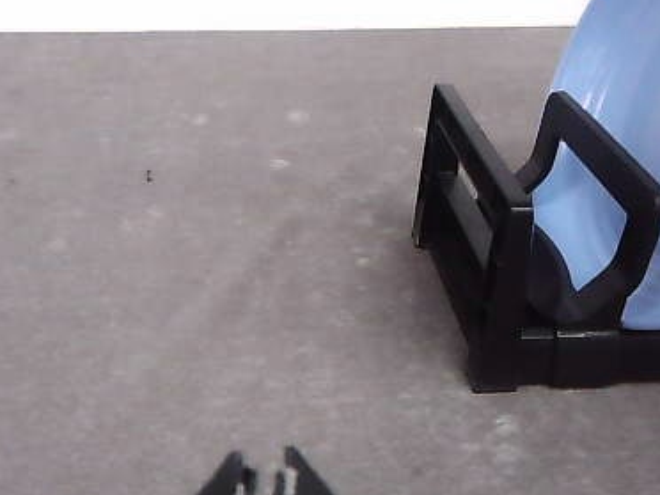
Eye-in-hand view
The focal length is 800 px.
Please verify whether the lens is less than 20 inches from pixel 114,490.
Yep
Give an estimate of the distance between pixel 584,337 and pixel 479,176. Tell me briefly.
Straight line: 2.8 inches.
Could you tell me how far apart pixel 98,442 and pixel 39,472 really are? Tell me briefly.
Looks like 0.9 inches.
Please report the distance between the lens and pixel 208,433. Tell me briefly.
About 11.1 inches.
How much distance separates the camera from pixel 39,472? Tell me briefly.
Estimated at 10.3 inches.
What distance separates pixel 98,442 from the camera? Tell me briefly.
About 10.8 inches.
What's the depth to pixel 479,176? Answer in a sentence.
The camera is 12.2 inches from pixel 479,176.
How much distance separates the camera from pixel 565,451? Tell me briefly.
Roughly 11.3 inches.
